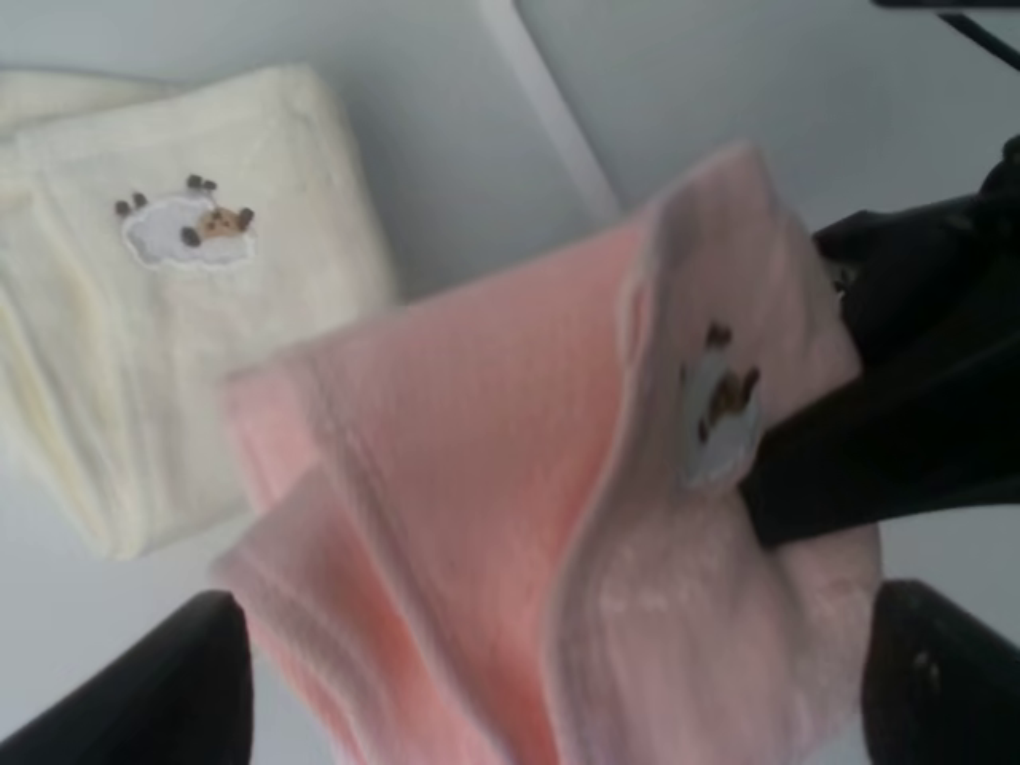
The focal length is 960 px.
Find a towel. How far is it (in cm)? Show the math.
Location: (235, 231)
Endpoints: (196, 90), (196, 531)
Apparent size = 531 - 90 = 441 px
Real size ≈ 12.4 cm
Depth = focal length · real size / apparent size = 960 · 12.4 / 441 = 27.0 cm
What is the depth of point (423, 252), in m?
0.376
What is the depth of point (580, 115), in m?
0.397
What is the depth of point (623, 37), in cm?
40.5
